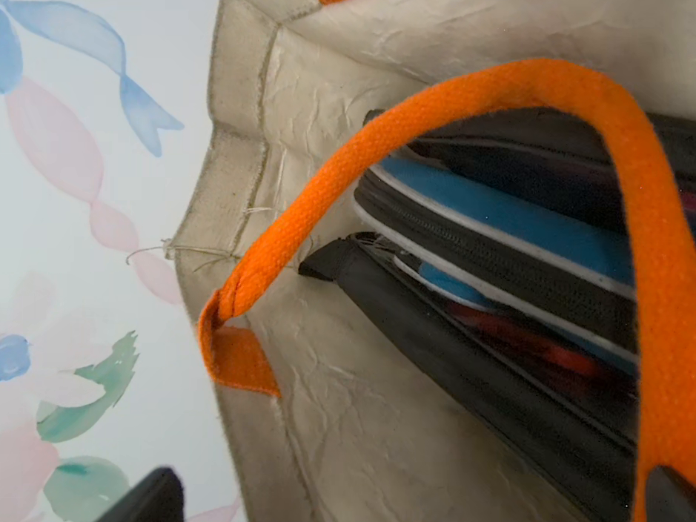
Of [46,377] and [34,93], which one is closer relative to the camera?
[34,93]

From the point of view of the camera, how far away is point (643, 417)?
0.083 meters

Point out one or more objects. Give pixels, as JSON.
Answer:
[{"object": "orange handle", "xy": [669, 289]}]

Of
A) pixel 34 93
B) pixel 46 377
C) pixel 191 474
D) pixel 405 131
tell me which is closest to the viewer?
pixel 405 131

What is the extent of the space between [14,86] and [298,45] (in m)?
0.237

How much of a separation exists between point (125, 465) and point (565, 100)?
42.9 centimetres

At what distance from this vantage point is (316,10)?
8.41 inches

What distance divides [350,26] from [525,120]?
0.089m

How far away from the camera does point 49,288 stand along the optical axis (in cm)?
39.8

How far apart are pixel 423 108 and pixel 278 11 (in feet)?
0.341

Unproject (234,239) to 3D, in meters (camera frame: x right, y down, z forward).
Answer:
(-0.059, -0.013, 0.283)

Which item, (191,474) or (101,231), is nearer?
(101,231)

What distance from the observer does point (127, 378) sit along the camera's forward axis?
0.428 meters

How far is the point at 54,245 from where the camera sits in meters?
0.395

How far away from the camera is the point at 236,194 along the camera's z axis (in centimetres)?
27.6

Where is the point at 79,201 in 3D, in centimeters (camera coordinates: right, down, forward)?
(-19.3, -4.4, 39.6)

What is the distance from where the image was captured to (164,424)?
0.445m

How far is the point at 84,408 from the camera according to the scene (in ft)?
1.379
